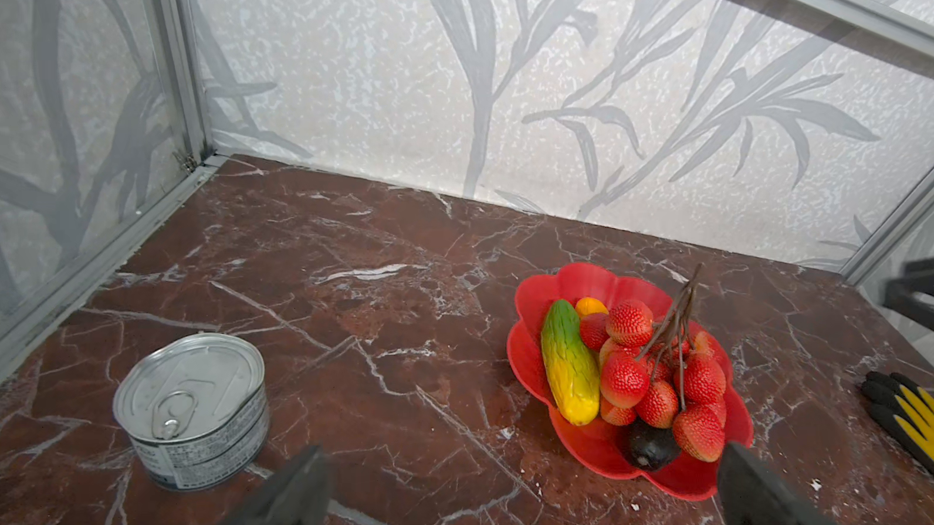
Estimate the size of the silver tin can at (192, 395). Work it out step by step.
Physical size ~ 9.3 cm
Edges: (164, 347), (238, 470)
Size in the image = sqrt((238 - 164)**2 + (470 - 347)**2) = 144 px
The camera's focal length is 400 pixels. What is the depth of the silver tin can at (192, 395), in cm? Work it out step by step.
Depth = focal length * physical size / size in the image = 400 * 9.3 / 144 = 25.8 cm
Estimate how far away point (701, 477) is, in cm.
33.0
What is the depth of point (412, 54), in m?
0.542
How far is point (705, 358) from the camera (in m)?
0.336
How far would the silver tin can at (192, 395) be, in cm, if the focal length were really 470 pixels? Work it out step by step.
Depth = focal length * physical size / size in the image = 470 * 9.3 / 144 = 30.4 cm
